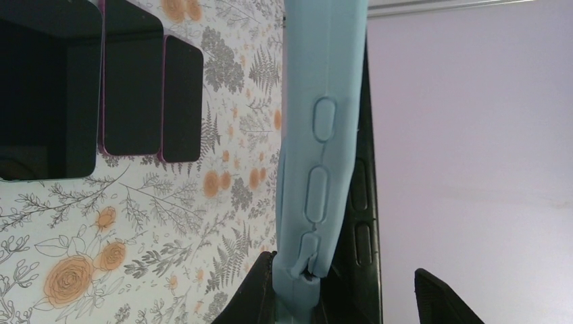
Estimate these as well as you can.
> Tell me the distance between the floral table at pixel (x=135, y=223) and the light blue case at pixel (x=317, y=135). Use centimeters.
Roughly 31.2 centimeters
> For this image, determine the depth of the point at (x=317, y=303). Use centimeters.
Roughly 6.7 centimeters
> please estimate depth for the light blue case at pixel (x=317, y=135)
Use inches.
Roughly 2.0 inches
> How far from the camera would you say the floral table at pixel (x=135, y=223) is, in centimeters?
Roughly 30.5 centimeters
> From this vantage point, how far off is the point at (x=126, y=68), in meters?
Roughly 0.276 meters
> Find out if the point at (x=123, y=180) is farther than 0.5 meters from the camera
No
